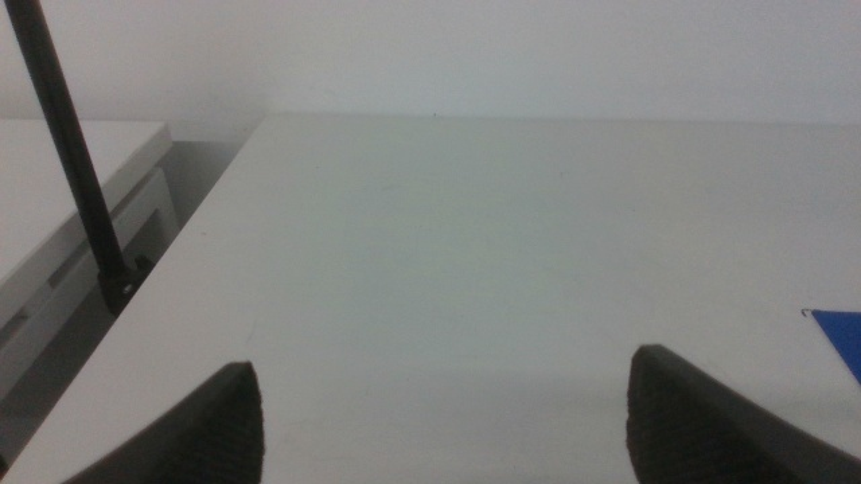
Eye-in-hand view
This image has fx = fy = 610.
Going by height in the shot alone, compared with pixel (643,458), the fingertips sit higher.
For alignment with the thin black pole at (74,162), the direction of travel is left.
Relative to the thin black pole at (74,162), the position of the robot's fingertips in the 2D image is lower.
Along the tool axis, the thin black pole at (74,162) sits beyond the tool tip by 0.282m.
